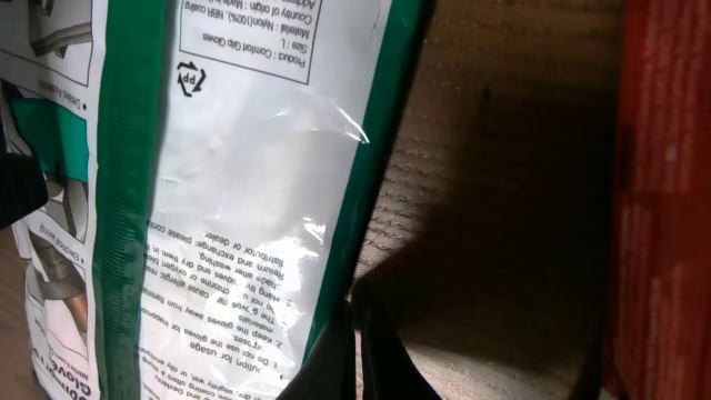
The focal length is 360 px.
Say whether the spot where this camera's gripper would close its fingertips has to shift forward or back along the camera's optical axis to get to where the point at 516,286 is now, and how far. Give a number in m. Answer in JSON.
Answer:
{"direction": "back", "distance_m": 0.019}

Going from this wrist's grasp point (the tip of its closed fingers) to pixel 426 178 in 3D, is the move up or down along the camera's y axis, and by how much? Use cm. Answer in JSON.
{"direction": "up", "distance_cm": 3.9}

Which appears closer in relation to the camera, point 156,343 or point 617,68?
point 617,68

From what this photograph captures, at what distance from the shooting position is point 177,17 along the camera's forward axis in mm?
78

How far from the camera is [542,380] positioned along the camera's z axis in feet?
0.257

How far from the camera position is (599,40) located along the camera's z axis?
62mm

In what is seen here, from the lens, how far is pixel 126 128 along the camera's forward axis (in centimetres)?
9.0

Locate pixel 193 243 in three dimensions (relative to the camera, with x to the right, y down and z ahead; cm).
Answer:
(-4.1, 1.2, 9.2)

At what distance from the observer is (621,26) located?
0.061 m

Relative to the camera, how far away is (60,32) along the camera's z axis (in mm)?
89

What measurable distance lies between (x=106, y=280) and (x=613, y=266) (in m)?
0.128

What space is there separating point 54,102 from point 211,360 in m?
0.082

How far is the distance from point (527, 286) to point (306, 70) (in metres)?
0.064

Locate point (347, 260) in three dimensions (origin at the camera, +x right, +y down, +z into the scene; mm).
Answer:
(-1, 15, 85)

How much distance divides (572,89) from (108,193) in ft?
0.370

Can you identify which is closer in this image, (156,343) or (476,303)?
(476,303)

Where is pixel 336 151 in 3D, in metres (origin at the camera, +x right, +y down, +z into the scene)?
(-0.003, -0.010, 0.076)

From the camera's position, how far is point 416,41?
74 mm

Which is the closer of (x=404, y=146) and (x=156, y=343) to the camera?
(x=404, y=146)

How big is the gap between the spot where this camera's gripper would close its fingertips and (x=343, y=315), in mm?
13

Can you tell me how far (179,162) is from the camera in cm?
8.8

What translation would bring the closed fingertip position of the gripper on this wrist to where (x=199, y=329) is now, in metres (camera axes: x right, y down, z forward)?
(-0.042, 0.002, 0.005)

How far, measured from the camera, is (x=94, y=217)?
101 mm
